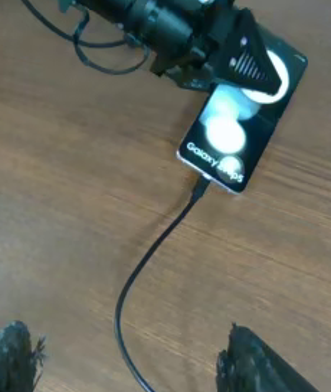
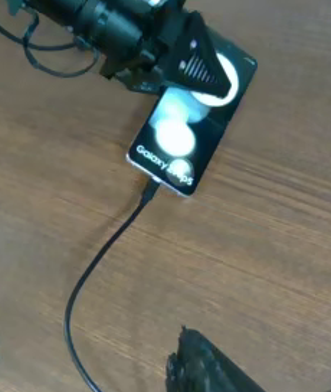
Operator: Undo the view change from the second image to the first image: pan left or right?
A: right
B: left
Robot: A
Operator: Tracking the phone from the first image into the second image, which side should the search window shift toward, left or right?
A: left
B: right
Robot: A
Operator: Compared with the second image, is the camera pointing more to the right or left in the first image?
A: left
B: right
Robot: A
